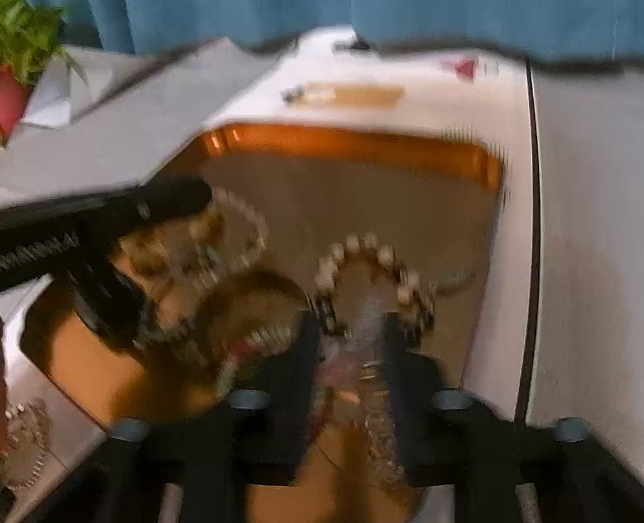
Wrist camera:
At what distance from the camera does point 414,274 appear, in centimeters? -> 19.3 centimeters
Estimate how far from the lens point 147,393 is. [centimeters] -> 17.9 centimeters
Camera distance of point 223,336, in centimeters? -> 19.5 centimeters
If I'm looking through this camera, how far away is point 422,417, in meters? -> 0.078 meters
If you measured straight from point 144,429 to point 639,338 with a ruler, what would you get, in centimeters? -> 19.8 centimeters
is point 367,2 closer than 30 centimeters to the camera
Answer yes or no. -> No
